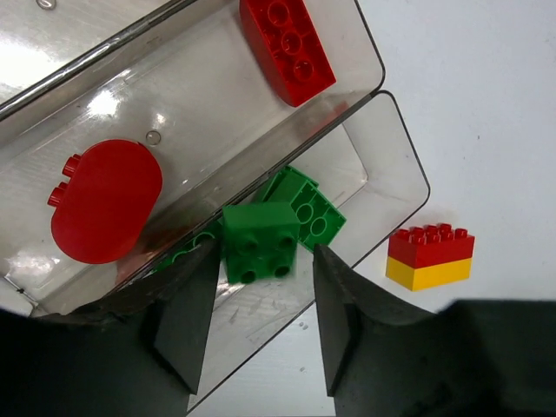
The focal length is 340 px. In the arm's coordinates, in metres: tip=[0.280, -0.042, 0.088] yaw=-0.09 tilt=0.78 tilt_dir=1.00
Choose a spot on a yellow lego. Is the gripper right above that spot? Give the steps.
Yellow lego: pixel (413, 278)
Spot straight below the gripper: (264, 249)
Gap right in the image ~ 0.145 m
Gap up in the image ~ -0.058 m
Image right, in the arm's axes = (cos(yaw), sin(yaw)) = (cos(-0.09), sin(-0.09)) = (0.996, -0.090)
Image up, in the arm's axes = (-sin(yaw), cos(yaw)) = (0.090, 0.996)
Move = gap right * image right + gap up * image up = 0.145 * (0.996, -0.090) + (-0.058) * (0.090, 0.996) = (0.139, -0.071) m
Goal = tip + move = (0.280, -0.042) + (0.139, -0.071) = (0.419, -0.113) m
Distance to move = sqrt(0.139**2 + (-0.071)**2) = 0.156 m
Lined up (within 0.02 m)? 0.156 >= 0.02, so no
